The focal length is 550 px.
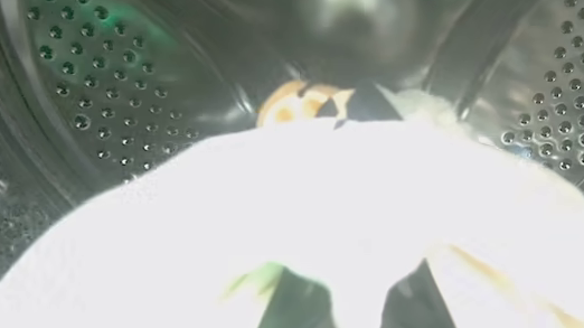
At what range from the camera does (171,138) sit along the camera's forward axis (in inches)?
16.90

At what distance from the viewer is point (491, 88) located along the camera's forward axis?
15.24 inches

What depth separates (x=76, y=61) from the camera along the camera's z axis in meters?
0.417

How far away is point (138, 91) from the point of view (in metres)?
0.420

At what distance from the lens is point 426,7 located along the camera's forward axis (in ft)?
1.212

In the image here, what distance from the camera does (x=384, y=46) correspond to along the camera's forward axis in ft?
1.249

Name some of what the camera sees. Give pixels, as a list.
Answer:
- cream garment [283,206]

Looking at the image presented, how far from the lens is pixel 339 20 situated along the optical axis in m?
0.380
